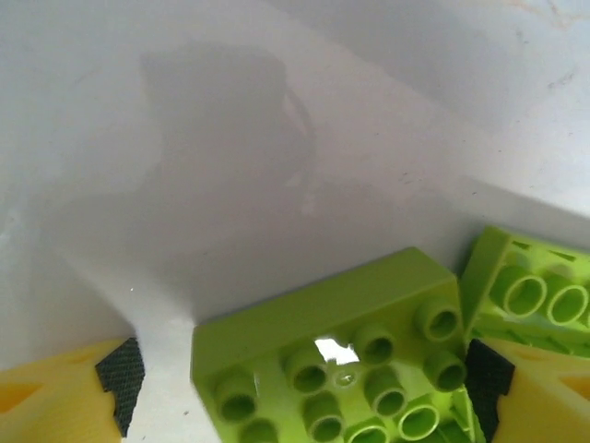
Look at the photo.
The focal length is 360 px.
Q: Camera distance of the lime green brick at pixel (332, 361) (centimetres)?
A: 8.3 cm
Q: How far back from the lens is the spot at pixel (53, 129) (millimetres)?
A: 73 mm
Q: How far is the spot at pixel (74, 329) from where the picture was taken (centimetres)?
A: 8.7 cm
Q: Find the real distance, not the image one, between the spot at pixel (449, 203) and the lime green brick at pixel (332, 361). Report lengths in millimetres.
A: 52 mm
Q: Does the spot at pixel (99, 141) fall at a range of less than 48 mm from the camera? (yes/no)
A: No
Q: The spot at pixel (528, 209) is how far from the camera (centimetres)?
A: 10.3 cm
